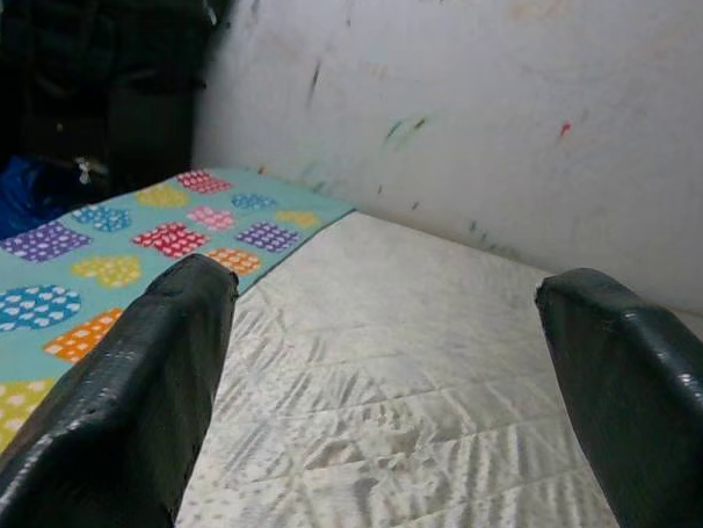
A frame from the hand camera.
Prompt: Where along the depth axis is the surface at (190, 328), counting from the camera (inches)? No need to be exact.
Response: Looks like 3 inches.

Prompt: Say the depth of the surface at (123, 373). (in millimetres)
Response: Around 60 millimetres.

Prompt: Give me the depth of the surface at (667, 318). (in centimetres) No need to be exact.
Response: Depth: 7 centimetres.

